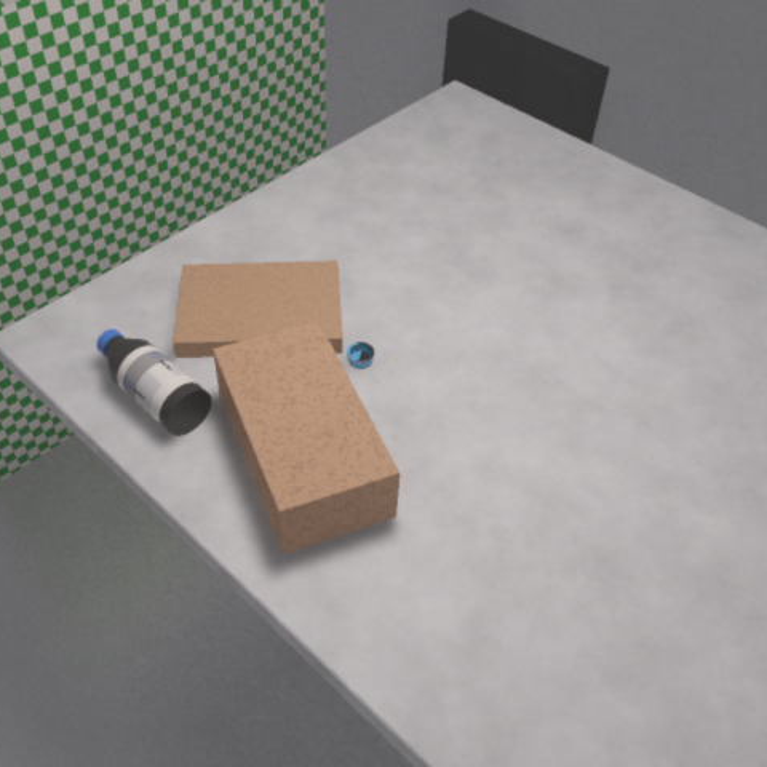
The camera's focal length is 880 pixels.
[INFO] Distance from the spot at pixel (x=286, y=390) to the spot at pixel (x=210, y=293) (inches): 8.9in
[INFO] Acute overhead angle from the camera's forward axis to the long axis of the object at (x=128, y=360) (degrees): 49 deg
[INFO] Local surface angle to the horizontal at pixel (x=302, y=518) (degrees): 90 deg
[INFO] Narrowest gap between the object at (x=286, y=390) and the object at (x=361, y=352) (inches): 1.2in
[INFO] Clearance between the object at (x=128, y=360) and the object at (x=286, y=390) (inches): 0.5in
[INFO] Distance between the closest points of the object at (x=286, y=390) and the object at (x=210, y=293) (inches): 0.8in
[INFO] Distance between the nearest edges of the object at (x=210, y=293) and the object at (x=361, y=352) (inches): 0.3in
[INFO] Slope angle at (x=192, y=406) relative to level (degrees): 90 deg
